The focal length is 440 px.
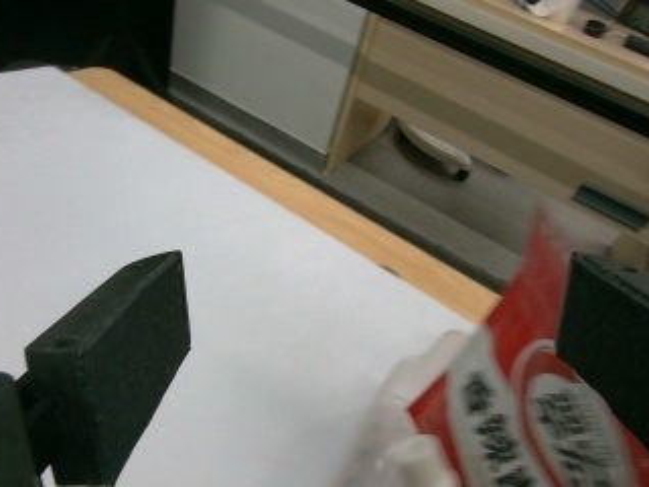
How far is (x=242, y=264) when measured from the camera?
42.7 centimetres

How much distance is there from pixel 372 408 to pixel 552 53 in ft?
3.80

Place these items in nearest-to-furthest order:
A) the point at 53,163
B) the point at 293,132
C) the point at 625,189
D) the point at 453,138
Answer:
the point at 53,163
the point at 625,189
the point at 453,138
the point at 293,132

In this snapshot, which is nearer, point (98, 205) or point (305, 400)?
point (305, 400)

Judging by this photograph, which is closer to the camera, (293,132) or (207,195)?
(207,195)

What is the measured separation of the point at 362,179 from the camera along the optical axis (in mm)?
1735

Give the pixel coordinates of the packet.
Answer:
[524, 396]

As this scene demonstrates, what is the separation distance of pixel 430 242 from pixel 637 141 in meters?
0.67

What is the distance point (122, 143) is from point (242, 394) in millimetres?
348

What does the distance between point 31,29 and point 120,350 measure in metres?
1.61

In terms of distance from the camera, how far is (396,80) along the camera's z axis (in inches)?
55.87

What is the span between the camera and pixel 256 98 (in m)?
1.68

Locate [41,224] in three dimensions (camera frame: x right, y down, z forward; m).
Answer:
(-0.257, -0.018, 0.404)

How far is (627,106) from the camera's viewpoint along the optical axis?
866 mm

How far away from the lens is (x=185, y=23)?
1.62 m

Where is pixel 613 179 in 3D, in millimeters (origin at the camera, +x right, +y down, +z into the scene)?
(819, -181, 1222)

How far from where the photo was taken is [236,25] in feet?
5.06

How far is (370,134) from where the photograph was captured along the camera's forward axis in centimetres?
192.5
